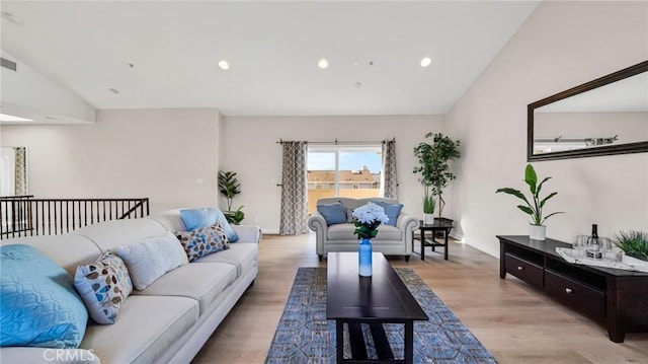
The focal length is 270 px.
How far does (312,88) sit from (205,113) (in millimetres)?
2430

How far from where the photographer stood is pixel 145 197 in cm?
583

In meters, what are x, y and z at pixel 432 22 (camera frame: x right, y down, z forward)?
(1.42, -2.07, 3.54)

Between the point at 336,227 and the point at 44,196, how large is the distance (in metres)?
6.43

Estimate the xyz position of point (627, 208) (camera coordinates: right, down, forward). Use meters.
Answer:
(2.76, 0.24, 2.47)

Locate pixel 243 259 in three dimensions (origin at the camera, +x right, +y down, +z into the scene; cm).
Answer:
(-78, 75, 264)

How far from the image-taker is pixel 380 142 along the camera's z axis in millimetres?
6027

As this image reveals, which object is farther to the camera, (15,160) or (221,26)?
(15,160)

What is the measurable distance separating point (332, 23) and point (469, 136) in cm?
323

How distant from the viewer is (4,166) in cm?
581

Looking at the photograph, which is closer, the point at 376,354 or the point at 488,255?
the point at 376,354

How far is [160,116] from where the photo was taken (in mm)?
5781

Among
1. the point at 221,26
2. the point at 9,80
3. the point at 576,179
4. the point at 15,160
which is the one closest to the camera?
the point at 576,179

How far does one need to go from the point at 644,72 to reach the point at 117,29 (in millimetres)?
5829

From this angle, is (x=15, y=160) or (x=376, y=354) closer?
(x=376, y=354)

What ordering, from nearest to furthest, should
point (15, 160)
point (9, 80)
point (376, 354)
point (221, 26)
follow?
point (376, 354) → point (221, 26) → point (9, 80) → point (15, 160)

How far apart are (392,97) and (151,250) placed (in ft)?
15.5

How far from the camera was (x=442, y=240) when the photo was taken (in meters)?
5.29

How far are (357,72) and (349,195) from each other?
2794 mm

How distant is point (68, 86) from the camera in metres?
5.05

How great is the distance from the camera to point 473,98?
4887mm

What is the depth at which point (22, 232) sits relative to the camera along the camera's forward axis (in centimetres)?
546

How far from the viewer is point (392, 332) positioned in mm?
2160
